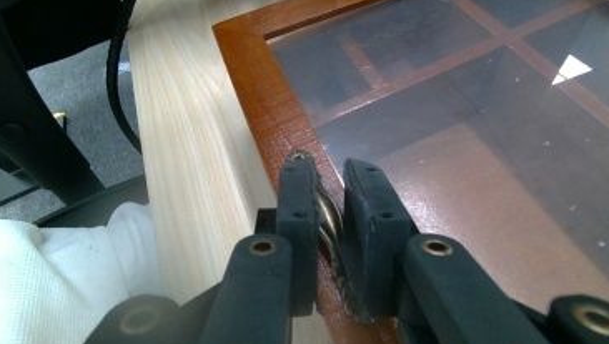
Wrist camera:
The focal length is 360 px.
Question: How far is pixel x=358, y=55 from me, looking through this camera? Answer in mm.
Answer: 203 mm

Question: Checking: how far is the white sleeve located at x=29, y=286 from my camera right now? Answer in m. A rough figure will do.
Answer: 0.25 m

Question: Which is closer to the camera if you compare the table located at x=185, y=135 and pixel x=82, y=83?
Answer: the table located at x=185, y=135

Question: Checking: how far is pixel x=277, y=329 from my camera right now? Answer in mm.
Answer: 52 mm

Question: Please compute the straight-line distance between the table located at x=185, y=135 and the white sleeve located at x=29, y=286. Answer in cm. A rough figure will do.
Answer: 15 cm

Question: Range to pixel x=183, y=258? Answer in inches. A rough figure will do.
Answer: 8 in

